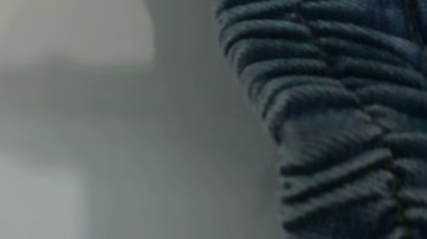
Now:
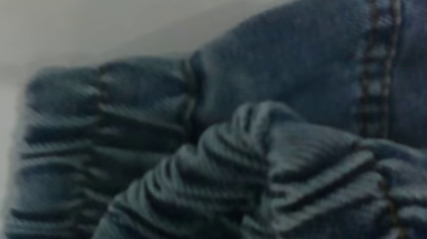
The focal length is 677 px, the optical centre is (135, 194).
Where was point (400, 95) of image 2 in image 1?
out of view
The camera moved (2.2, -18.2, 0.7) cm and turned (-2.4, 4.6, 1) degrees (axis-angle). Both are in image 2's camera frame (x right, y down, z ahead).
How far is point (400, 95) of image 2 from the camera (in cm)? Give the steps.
Match in image 1: out of view, so can't triangulate
Depth ≈ 17.4 cm
